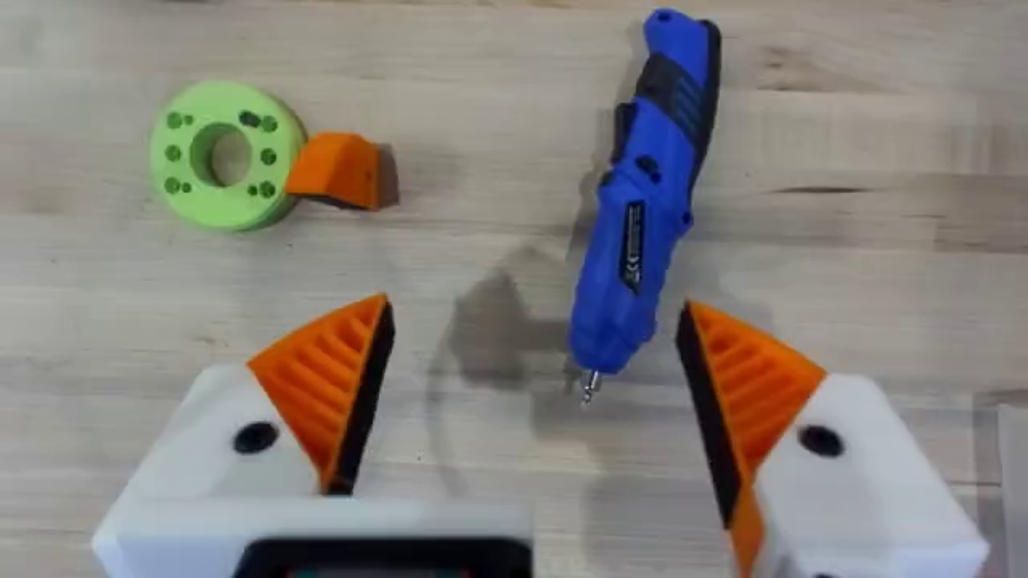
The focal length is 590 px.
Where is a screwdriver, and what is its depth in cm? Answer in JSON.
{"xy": [646, 206], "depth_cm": 31.4}
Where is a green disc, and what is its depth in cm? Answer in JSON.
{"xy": [227, 153], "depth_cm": 36.3}
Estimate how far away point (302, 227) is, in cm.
36.5
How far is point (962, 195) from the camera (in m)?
0.348
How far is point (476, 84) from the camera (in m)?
0.358
